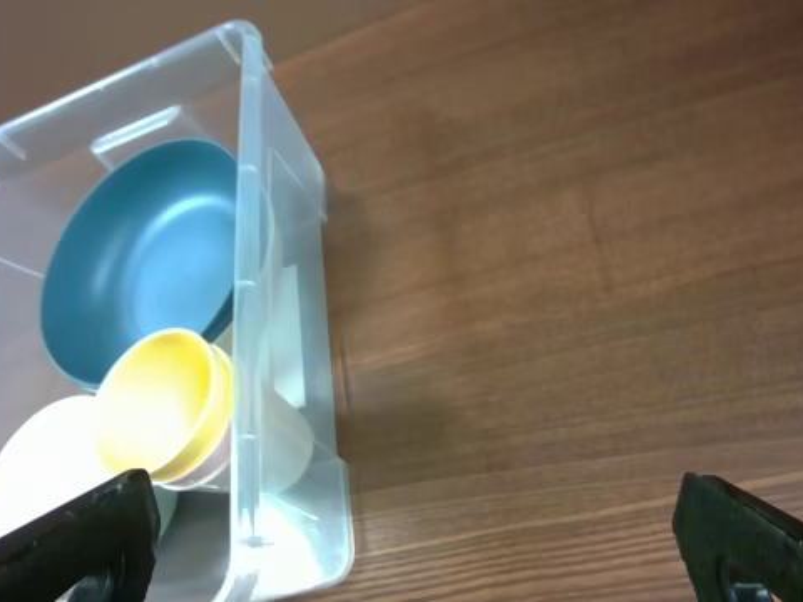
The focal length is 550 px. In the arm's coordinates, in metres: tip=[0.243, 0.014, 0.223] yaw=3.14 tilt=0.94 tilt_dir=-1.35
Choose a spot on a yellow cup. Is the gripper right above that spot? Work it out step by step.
Yellow cup: pixel (164, 393)
Going straight down, the gripper lands at: (557, 554)
Error right in the image ≈ -0.180 m
Error up in the image ≈ 0.071 m
Image right, in the arm's axes = (cos(yaw), sin(yaw)) = (cos(3.14), sin(3.14)) = (-1.000, 0.002)
Image up, in the arm's axes = (-sin(yaw), cos(yaw)) = (-0.002, -1.000)
Move = error right × image right + error up × image up = -0.180 × (-1.000, 0.002) + 0.071 × (-0.002, -1.000) = (0.180, -0.071) m
New position = tip + move = (0.243, 0.014) + (0.180, -0.071) = (0.423, -0.057) m
Distance to move = √(0.180² + (-0.071)²) = 0.193 m
Lined up (within 0.02 m)? 0.193 ≥ 0.02, so no
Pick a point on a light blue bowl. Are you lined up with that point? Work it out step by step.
Light blue bowl: pixel (139, 278)
Going straight down, the gripper lands at: (557, 554)
Error right in the image ≈ -0.323 m
Error up in the image ≈ 0.211 m
Image right, in the arm's axes = (cos(yaw), sin(yaw)) = (cos(3.14), sin(3.14)) = (-1.000, 0.002)
Image up, in the arm's axes = (-sin(yaw), cos(yaw)) = (-0.002, -1.000)
Move = error right × image right + error up × image up = -0.323 × (-1.000, 0.002) + 0.211 × (-0.002, -1.000) = (0.323, -0.212) m
New position = tip + move = (0.243, 0.014) + (0.323, -0.212) = (0.566, -0.198) m
Distance to move = √(0.323² + (-0.212)²) = 0.386 m
Lined up (within 0.02 m)? 0.386 ≥ 0.02, so no
